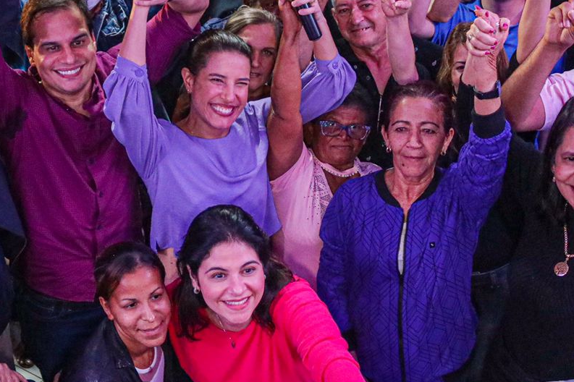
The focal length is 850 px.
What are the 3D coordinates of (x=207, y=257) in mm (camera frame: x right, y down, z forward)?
(-197, 163, 2091)

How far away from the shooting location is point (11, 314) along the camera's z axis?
7.68 feet

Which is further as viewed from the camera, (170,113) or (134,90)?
(170,113)

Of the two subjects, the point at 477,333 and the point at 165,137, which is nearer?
the point at 165,137

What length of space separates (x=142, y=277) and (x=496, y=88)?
3.15 ft

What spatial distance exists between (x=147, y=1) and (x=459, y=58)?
959mm

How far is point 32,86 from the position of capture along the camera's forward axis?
2.16 m

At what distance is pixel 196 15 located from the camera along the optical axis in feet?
7.74

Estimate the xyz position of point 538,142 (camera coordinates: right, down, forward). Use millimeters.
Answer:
(749, -145, 2608)

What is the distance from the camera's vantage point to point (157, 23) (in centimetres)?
228

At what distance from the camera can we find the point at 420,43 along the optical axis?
290 centimetres

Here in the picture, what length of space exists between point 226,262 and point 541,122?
992mm

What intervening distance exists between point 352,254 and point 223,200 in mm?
368

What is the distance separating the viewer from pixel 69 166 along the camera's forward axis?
2172 millimetres

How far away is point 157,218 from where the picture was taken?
2277mm

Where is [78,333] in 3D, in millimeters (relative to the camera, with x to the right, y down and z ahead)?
(-572, 390, 2303)

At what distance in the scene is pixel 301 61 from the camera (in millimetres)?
2557

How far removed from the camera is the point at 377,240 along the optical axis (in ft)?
7.20

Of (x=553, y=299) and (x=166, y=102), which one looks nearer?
(x=553, y=299)

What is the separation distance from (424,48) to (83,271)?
1.38m

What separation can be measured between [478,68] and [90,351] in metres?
1.17
